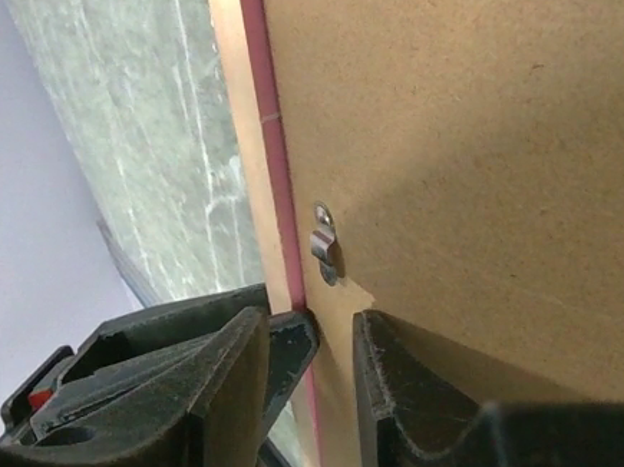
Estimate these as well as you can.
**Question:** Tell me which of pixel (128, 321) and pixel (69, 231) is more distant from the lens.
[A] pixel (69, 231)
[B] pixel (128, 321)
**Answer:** A

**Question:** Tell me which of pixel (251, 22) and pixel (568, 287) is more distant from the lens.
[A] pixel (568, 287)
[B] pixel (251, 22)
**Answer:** B

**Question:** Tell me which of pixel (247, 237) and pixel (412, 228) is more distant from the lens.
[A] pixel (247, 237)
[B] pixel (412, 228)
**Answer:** A

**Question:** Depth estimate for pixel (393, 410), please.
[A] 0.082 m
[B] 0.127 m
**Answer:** A

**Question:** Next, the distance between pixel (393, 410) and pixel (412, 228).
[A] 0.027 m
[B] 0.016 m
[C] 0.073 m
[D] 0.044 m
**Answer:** D

